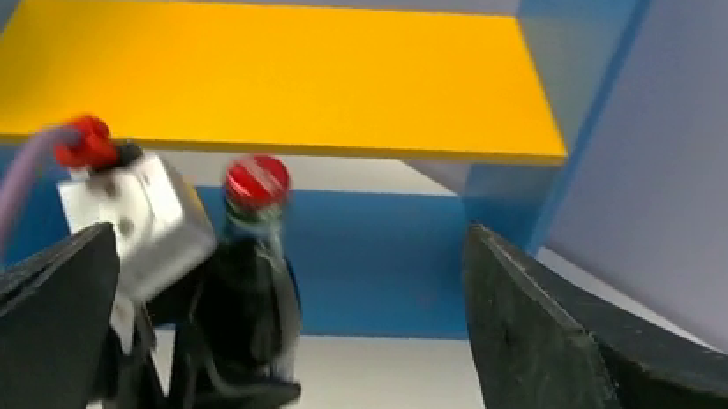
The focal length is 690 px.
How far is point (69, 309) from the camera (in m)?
0.122
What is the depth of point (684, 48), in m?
0.620
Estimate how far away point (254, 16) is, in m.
0.671
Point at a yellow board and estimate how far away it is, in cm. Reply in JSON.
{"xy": [219, 76], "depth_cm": 60.2}
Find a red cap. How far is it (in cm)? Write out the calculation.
Position in the image: (258, 182)
Edges: (226, 182), (289, 182)
Apparent size = 289 − 226 = 63 px
Physical size ≈ 2.6 cm
Distance from the camera = focal length × physical size / apparent size = 690 × 2.6 / 63 = 28.5 cm
